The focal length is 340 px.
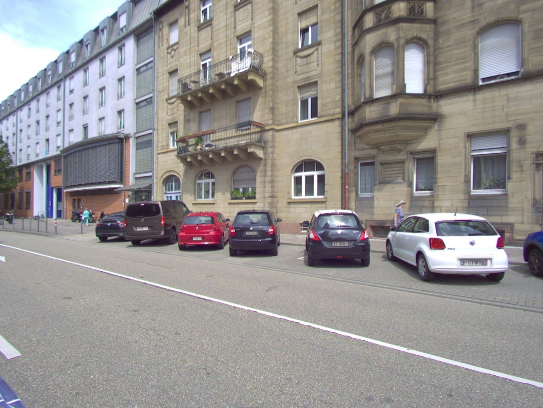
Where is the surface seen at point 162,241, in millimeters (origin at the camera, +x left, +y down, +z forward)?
(4713, 1581, 14363)

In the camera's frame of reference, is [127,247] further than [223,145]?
No

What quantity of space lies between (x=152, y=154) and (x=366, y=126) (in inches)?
665

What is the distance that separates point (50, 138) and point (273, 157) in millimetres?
34396

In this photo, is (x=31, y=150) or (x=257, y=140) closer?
(x=257, y=140)

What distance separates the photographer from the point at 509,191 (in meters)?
11.8

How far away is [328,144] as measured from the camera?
15.8m

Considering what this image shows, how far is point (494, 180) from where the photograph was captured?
12.5 meters

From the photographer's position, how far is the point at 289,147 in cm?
1721

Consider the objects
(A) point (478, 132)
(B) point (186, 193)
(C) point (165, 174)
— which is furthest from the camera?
(C) point (165, 174)

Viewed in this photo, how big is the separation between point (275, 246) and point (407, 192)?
6228 mm

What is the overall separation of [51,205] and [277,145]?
1368 inches

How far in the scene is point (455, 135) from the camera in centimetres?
1265

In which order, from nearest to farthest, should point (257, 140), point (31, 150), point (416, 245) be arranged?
point (416, 245)
point (257, 140)
point (31, 150)

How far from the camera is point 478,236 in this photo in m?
7.19

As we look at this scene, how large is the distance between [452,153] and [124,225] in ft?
42.8

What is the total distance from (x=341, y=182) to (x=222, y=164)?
295 inches

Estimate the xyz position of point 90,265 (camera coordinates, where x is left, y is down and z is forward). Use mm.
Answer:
(5182, 1703, 9467)

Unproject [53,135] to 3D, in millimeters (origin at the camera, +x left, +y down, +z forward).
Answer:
(25700, -7778, 38541)

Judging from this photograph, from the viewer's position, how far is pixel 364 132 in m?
14.0

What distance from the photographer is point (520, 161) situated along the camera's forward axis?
11.5m

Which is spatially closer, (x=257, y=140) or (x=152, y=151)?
(x=257, y=140)

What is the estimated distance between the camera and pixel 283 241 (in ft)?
47.8
